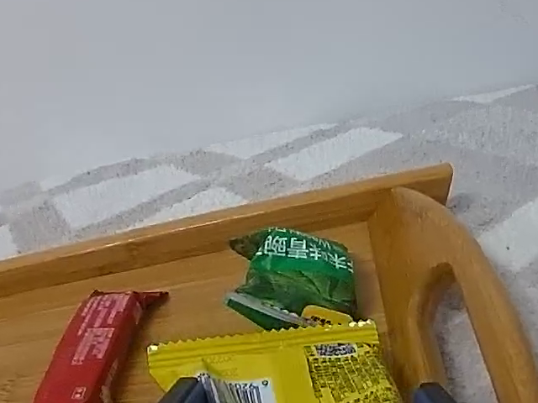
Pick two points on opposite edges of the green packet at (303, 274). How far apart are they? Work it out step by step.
Physical size ≈ 4.1 cm
Edges: (244, 280), (354, 269)
Size in pixels = √((354 - 244)² + (280 - 269)²) = 111 px
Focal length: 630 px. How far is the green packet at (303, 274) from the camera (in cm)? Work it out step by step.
Distance = focal length × physical size / size in pixels = 630 × 4.1 / 111 = 23.3 cm
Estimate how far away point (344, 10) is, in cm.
48.1
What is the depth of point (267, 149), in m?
0.46
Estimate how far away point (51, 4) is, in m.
0.47
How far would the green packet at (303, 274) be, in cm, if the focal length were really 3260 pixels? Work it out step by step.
Distance = focal length × physical size / size in pixels = 3260 × 4.1 / 111 = 120.4 cm
